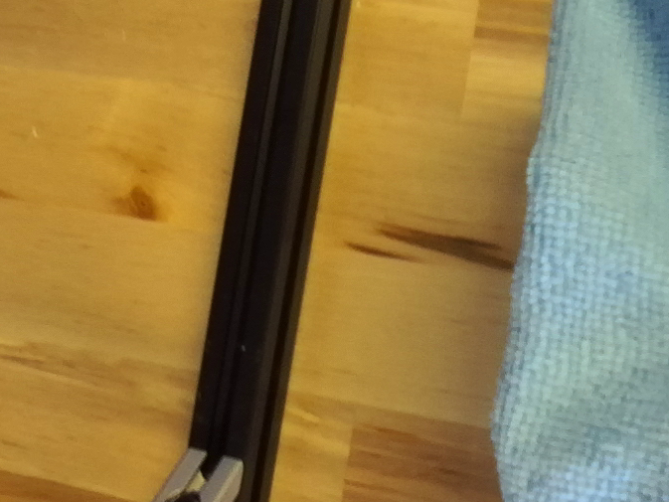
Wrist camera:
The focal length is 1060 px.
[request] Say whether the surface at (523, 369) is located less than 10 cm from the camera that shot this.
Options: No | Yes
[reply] No
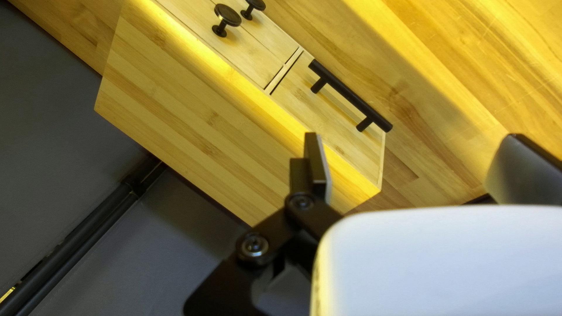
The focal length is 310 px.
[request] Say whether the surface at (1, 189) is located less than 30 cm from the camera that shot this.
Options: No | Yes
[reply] No
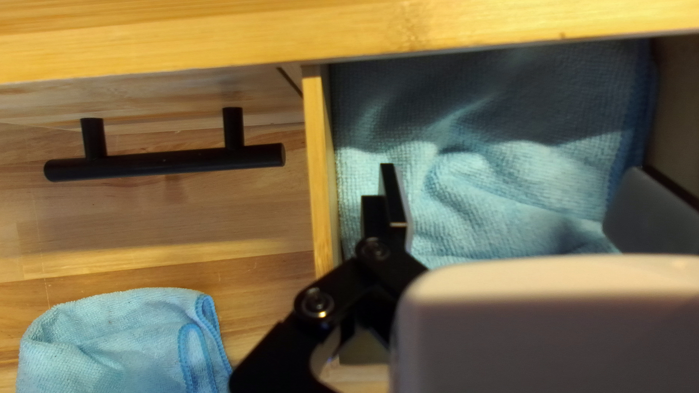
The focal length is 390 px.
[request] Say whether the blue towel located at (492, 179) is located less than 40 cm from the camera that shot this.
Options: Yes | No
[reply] Yes
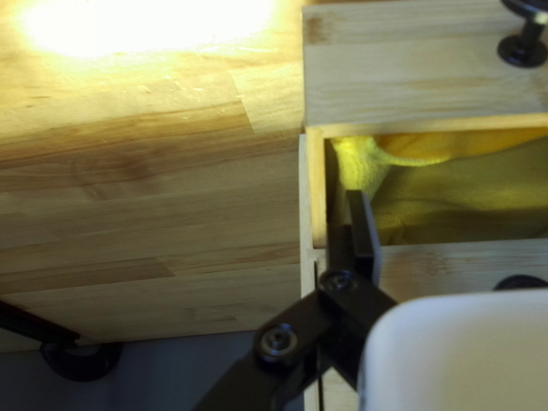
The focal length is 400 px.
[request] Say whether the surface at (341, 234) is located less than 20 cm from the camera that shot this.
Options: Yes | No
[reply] Yes
